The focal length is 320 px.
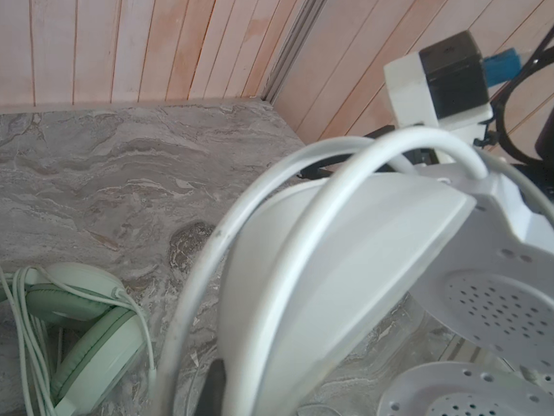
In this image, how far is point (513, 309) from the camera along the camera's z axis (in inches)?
6.84

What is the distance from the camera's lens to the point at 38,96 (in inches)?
21.70

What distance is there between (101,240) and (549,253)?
0.482 metres

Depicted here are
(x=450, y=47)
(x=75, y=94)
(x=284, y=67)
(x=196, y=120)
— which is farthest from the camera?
(x=284, y=67)

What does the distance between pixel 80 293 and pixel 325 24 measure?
0.813 metres

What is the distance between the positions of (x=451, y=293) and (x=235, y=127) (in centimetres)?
67.5

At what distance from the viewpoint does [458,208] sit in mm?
99

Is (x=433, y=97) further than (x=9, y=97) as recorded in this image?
No

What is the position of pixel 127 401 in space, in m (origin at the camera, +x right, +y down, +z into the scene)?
(-0.173, 0.207, 0.363)

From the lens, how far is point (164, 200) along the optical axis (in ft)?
1.818

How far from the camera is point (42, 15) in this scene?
1.543ft

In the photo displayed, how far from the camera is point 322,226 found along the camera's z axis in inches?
3.00

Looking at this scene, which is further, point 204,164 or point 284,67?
point 284,67

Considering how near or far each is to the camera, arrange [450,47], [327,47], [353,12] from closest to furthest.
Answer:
[450,47] < [353,12] < [327,47]

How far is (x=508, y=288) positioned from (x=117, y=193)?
0.512m

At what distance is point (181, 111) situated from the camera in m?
0.729

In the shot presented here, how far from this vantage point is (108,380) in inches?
11.49

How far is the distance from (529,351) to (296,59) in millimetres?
867

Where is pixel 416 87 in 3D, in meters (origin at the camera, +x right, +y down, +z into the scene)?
(0.073, -0.061, 0.184)

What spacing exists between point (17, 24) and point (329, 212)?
63.3 centimetres

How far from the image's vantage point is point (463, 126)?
19.8cm

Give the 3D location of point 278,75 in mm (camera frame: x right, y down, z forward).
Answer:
(-3, -366, 947)

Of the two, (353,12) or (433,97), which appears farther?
(353,12)
